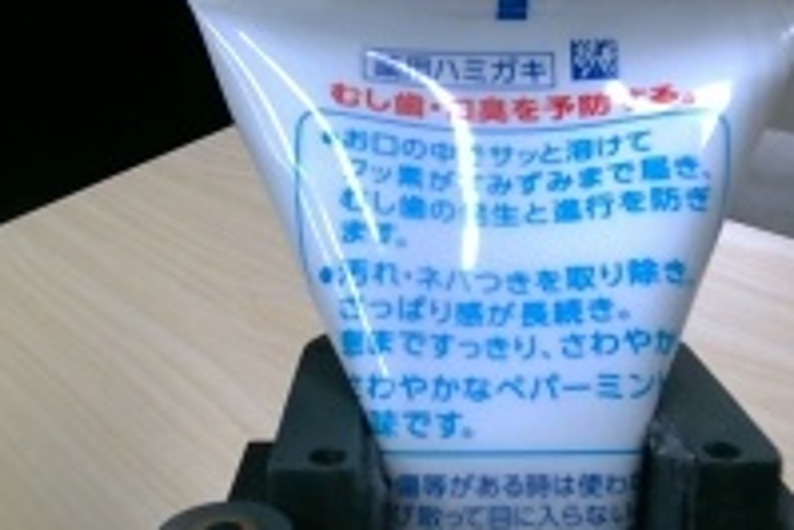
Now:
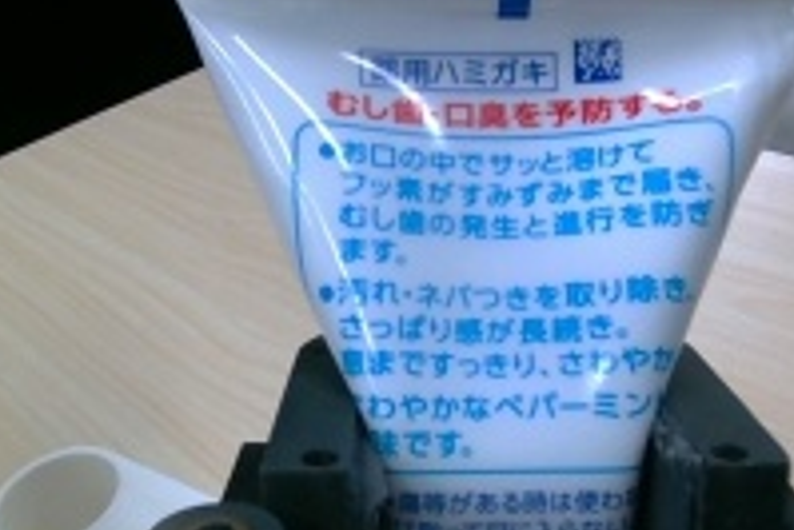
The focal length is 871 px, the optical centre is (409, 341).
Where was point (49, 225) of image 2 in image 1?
[73, 289]
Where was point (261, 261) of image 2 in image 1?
[284, 337]
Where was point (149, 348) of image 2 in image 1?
[171, 427]
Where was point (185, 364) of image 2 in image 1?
[207, 445]
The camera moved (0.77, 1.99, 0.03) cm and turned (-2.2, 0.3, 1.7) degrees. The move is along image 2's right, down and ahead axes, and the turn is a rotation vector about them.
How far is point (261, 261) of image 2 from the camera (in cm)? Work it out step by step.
Same point in image 1: (284, 337)
Lens distortion: small
Without the rotation = (284, 337) rotated by (2.2, -0.3, -1.7) degrees = (279, 307)
Shift in y = 307 - 261 = 46 px
Pixels from centre = 307 - 341 = -34 px
Depth = (focal length * move down - pixels from centre * move ahead) / shift = (871 * 1.99 - (-34) * 0.03) / 46 = (1733.29 - (-1.02)) / 46 = 1734.31 / 46 = 37.7 cm
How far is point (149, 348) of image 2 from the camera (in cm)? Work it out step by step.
Same point in image 1: (171, 427)
Lens distortion: small
Without the rotation = (171, 427) rotated by (2.2, -0.3, -1.7) degrees = (169, 401)
Shift in y = 401 - 348 = 53 px
Pixels from centre = 401 - 341 = 60 px
Depth = (focal length * move down - pixels from centre * move ahead) / shift = (871 * 1.99 - 60 * 0.03) / 53 = (1733.29 - 1.8) / 53 = 1731.49 / 53 = 32.7 cm
